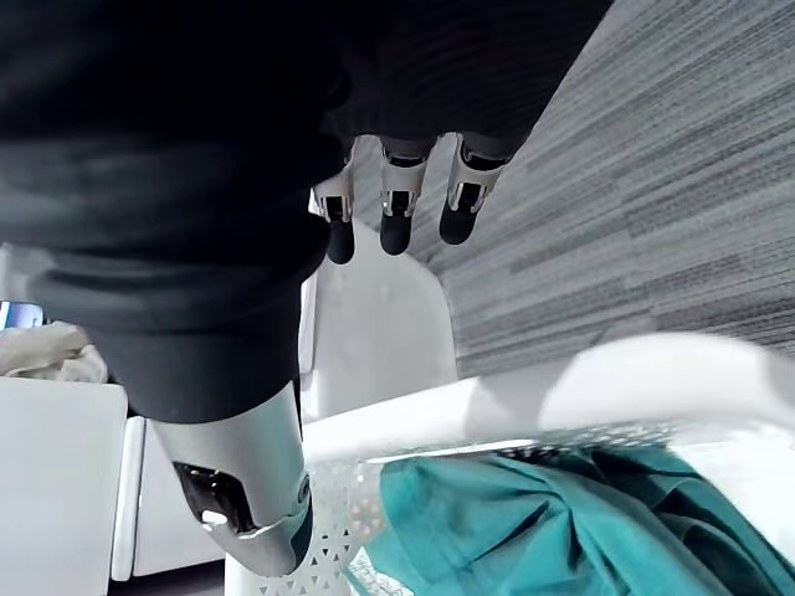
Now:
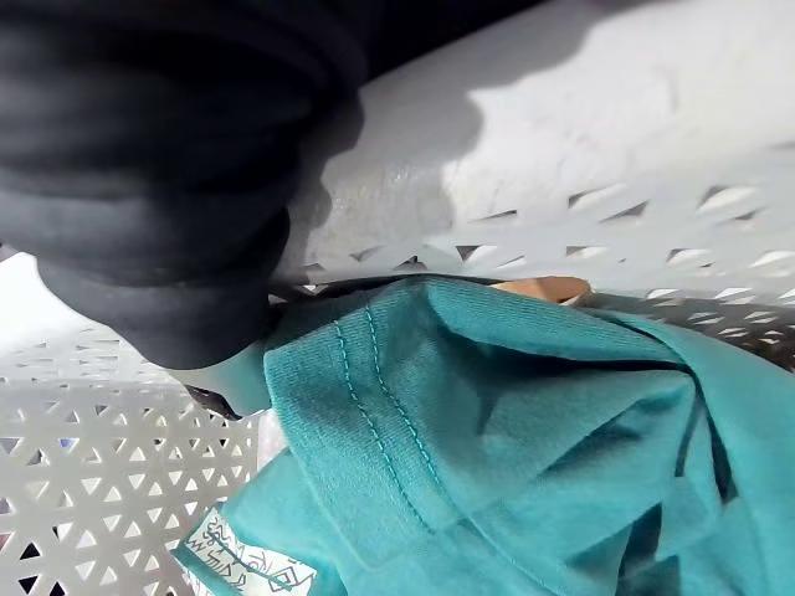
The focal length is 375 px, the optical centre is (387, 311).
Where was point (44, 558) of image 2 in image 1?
out of view
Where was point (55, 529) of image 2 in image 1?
out of view
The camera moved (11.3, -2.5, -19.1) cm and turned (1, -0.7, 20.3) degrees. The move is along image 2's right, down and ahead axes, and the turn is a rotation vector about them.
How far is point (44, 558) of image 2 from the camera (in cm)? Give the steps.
In image 1: out of view, so can't triangulate
Estimated depth: about 15.4 cm
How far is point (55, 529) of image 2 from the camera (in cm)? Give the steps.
In image 1: out of view, so can't triangulate
Estimated depth: about 16.0 cm
